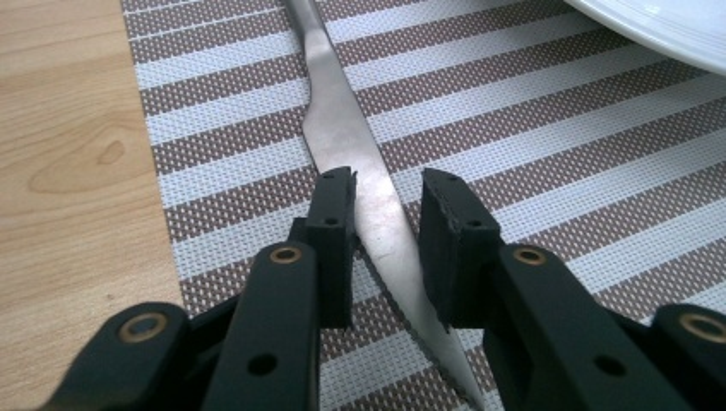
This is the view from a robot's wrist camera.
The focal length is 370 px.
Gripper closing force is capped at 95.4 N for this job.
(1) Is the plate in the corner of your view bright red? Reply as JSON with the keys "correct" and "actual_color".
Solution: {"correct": false, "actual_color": "white"}
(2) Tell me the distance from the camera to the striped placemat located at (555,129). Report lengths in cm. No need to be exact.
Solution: 13 centimeters
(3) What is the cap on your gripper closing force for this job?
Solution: My gripper closing force is capped at 95.4 N.
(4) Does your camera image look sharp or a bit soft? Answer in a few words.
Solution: A bit soft and grainy.
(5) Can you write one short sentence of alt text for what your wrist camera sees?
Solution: Black gripper jaws are poised around a metal knife on a striped placemat.
